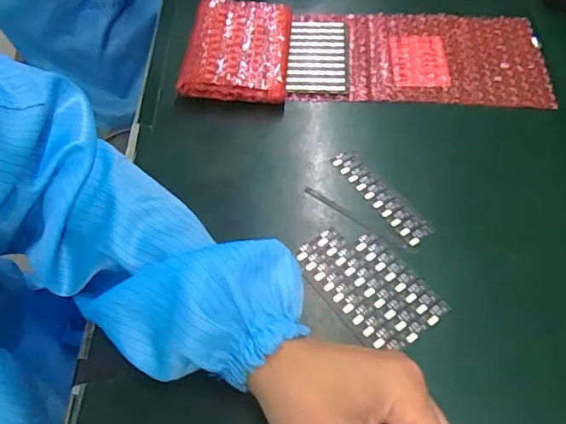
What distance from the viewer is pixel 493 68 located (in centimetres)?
46.7

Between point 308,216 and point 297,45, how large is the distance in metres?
0.207

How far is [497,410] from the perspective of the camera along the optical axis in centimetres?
31.1

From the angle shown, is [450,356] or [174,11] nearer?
[450,356]

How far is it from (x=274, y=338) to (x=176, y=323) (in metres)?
0.052

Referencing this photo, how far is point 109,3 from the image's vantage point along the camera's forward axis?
68.0 centimetres

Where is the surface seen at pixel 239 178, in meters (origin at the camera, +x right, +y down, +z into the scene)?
(-0.037, -0.028, 0.400)

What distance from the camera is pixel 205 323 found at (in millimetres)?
247

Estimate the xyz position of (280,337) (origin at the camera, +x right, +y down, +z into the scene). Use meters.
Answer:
(-0.002, 0.067, 0.256)

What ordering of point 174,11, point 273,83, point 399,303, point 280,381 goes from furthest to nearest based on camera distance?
1. point 174,11
2. point 273,83
3. point 399,303
4. point 280,381

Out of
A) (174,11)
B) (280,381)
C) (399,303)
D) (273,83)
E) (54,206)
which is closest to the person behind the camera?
(280,381)

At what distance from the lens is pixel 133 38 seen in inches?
27.73

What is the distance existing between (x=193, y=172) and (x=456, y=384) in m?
0.253

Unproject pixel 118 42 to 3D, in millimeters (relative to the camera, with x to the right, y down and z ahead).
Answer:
(-248, -257, 713)

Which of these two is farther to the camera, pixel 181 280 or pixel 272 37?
pixel 272 37

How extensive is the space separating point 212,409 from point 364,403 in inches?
4.77

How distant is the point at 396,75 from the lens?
0.459 meters

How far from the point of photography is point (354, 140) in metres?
0.421

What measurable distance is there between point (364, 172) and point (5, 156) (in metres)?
0.262

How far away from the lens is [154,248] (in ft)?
0.930

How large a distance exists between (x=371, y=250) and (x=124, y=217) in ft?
0.589

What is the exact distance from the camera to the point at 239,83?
1.401 ft

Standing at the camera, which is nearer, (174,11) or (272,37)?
(272,37)
